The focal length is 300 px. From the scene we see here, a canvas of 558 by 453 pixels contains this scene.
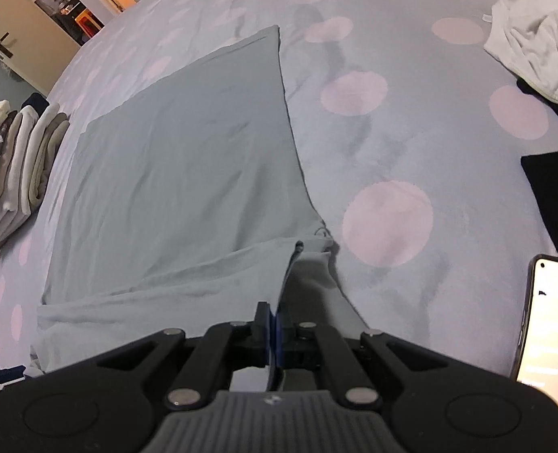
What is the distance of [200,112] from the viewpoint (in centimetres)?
35.4

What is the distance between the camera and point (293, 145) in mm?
272

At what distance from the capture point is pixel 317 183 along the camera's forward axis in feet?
0.810

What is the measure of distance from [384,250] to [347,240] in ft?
0.096

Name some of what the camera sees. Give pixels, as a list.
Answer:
- lit phone [554,321]
- crumpled white garment [546,59]

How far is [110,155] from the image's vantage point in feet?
1.348

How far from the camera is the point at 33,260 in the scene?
41.5 cm

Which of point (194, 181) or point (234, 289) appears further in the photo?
point (194, 181)

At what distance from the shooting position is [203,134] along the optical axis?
1.087 ft

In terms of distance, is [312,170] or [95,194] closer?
[312,170]

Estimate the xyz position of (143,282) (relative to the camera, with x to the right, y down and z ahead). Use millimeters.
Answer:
(-137, 56, 277)

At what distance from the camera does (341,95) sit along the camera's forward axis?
0.904ft

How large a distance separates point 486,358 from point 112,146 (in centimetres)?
53.6

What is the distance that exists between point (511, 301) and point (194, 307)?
0.766 feet

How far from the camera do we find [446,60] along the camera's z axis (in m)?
0.246

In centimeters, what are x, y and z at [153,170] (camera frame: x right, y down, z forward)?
(-15.5, -7.1, 34.4)

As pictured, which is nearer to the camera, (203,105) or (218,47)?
(203,105)

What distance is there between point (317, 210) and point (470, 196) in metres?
0.124
